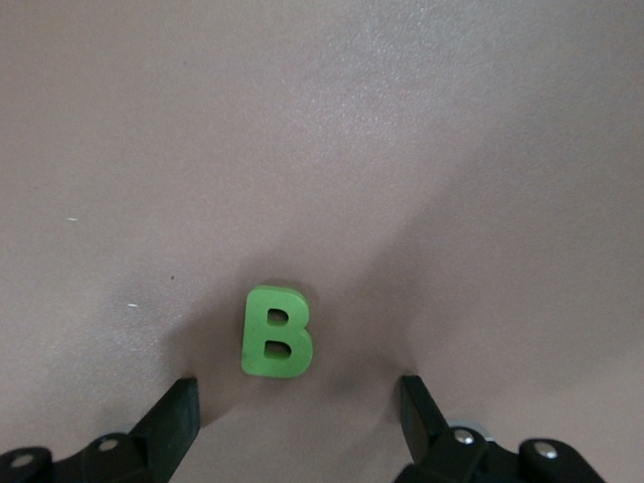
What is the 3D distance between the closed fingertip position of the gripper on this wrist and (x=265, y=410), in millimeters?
19

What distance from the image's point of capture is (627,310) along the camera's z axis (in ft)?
0.473

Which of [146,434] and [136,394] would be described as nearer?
[146,434]

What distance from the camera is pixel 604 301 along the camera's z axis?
0.144 meters

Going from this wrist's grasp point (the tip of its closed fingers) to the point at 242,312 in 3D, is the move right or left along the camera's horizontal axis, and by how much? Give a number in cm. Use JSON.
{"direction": "left", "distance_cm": 2.0}

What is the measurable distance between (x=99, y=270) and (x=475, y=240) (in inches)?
5.53

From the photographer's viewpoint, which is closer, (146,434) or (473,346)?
(146,434)

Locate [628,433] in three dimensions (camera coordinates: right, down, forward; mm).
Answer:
(117, 73, 149)

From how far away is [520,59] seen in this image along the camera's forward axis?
136 millimetres

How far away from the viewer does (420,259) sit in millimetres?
143

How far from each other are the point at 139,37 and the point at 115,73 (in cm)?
1.5

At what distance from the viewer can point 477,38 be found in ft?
0.444

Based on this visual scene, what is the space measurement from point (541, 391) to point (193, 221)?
0.481 feet

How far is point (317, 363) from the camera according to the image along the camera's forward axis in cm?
14.8

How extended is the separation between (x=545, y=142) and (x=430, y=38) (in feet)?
0.181

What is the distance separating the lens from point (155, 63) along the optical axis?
137 millimetres

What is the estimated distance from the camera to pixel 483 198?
0.141m

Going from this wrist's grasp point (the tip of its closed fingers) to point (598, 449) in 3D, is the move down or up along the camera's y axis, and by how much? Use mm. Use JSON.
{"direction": "down", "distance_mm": 20}

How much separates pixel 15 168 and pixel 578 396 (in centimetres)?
22.8

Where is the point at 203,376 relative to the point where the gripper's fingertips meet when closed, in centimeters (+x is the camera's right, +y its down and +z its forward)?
(-3.5, -0.8, -1.5)

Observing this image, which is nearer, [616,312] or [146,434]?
[146,434]

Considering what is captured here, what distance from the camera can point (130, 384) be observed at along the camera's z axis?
0.150 metres

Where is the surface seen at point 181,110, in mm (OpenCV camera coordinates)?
(-51, -48, 139)

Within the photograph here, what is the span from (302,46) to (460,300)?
108 mm

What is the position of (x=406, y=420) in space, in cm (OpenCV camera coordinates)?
(2.9, 6.3, 13.8)
